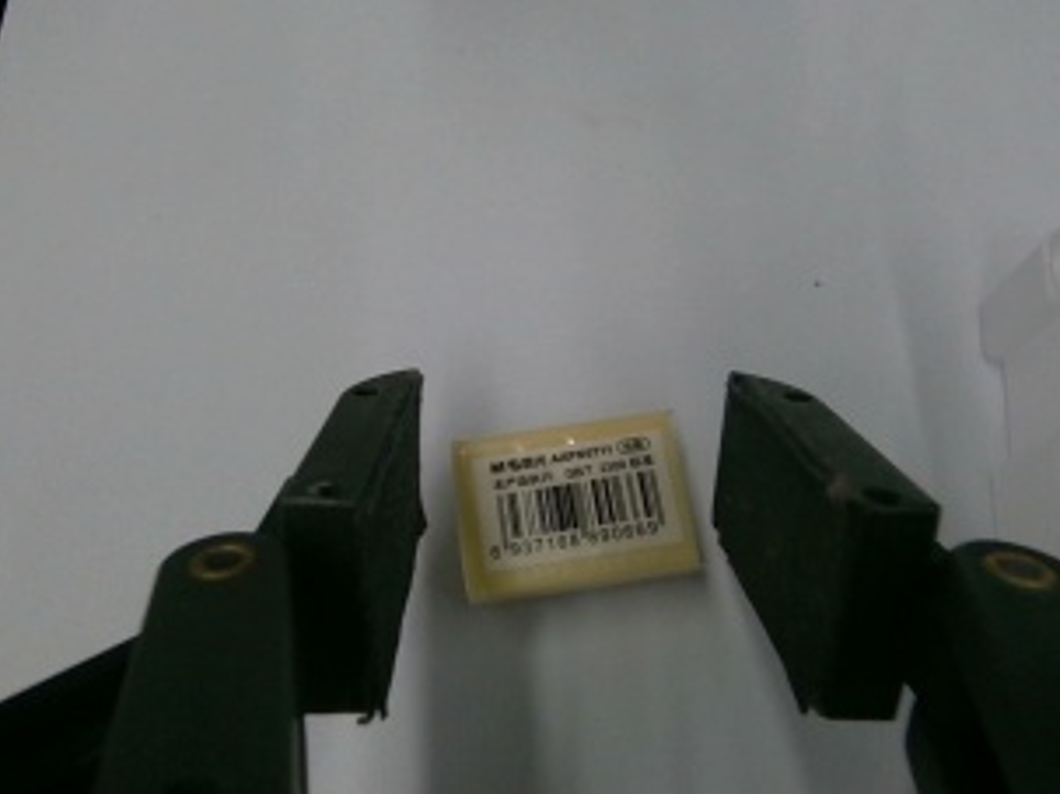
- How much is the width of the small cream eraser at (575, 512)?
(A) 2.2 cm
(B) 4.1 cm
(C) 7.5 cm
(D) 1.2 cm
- (A) 2.2 cm
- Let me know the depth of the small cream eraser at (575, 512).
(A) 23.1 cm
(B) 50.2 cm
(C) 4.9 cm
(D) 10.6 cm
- (D) 10.6 cm
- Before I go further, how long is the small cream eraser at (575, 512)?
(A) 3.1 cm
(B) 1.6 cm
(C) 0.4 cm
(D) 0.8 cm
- (A) 3.1 cm
